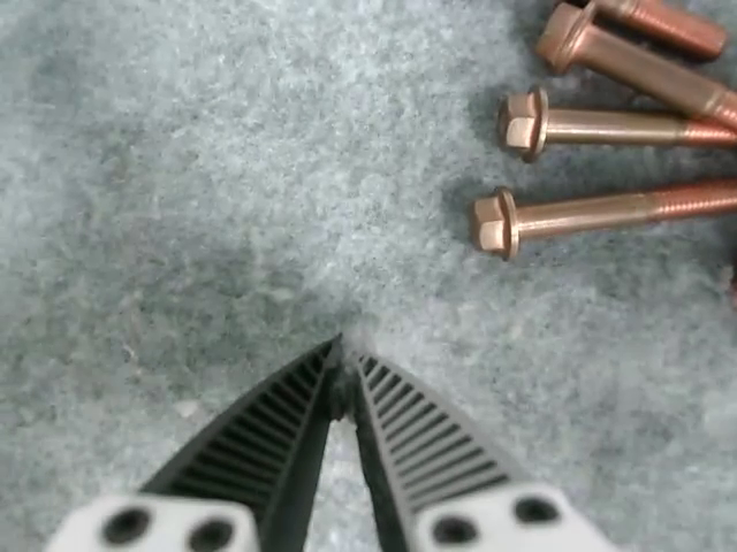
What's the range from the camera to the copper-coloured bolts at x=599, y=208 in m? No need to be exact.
0.14 m
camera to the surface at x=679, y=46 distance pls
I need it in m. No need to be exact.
0.14 m
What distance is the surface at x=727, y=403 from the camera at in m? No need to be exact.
0.14 m
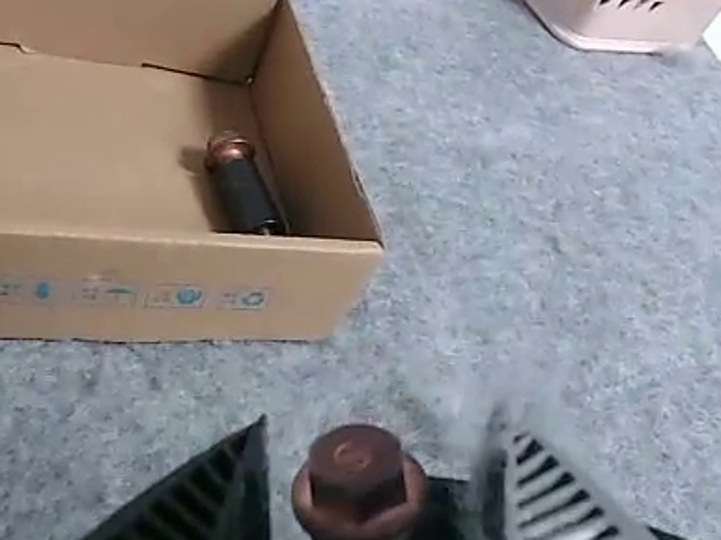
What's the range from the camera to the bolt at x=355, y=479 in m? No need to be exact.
0.12 m
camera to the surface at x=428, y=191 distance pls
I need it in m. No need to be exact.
0.40 m
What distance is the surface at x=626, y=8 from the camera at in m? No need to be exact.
0.56 m
